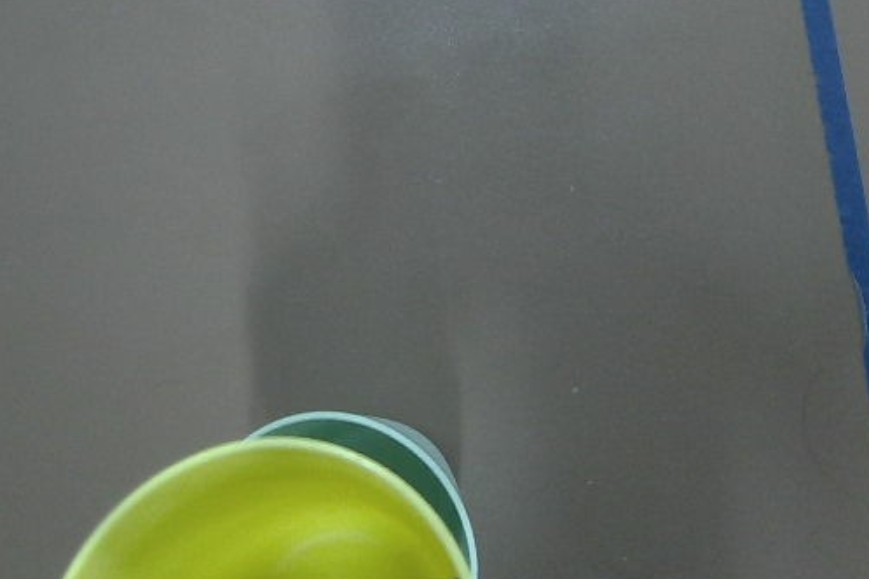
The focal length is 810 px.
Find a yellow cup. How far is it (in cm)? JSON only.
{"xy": [269, 525], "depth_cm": 20.9}
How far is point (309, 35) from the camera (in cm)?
32.8
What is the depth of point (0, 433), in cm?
31.6
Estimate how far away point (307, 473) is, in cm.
19.3
